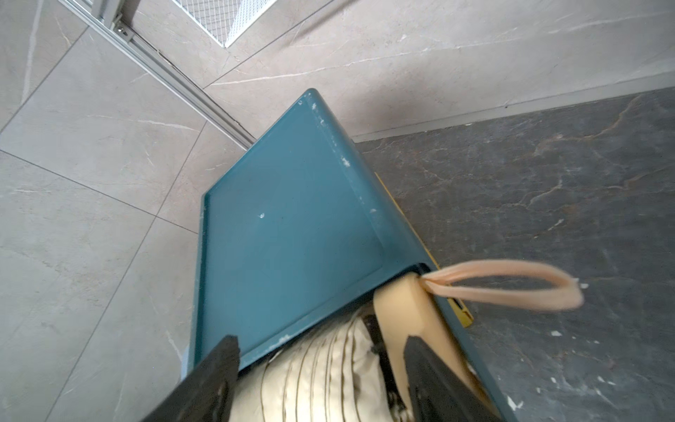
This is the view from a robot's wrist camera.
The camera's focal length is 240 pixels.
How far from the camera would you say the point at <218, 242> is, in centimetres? 23.1 centimetres
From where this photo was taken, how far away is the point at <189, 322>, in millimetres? 613 millimetres
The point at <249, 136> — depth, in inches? 27.4 inches
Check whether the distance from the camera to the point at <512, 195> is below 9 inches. no
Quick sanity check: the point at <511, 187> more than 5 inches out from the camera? yes
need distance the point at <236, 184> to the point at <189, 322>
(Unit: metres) 0.528 metres
